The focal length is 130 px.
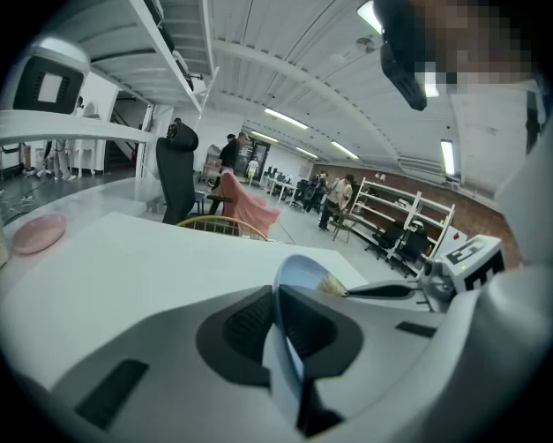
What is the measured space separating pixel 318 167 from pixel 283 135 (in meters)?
2.274

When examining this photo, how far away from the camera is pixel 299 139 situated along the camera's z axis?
5.173 m

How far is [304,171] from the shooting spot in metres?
5.478

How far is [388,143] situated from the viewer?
8.561ft

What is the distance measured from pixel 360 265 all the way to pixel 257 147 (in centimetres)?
545.3

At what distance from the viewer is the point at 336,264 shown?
0.419 metres

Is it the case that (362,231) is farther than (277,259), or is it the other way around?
(362,231)

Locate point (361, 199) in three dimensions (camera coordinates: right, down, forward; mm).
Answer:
(3168, -807, 4438)

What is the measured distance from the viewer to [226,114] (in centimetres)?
377.8

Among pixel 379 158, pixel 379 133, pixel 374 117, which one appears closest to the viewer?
pixel 374 117

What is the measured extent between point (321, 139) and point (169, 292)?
224.83 inches

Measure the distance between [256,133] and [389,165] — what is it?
5.218m

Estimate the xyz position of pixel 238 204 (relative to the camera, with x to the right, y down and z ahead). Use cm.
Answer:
(-38.0, -17.2, 129.1)

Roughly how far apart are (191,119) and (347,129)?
496.5 centimetres

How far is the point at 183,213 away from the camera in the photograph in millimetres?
866

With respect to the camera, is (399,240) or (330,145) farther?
(330,145)

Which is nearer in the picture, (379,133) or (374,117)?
(374,117)

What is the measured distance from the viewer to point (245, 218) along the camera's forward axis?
139.3cm

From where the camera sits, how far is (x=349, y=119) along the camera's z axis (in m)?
2.528

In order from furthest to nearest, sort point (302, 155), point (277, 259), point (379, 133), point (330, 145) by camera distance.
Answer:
point (302, 155) → point (330, 145) → point (379, 133) → point (277, 259)

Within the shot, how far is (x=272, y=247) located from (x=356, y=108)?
3.388 meters

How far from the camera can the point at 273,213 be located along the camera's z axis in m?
1.498

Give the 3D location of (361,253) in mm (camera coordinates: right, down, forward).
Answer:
(2055, 787, 2860)
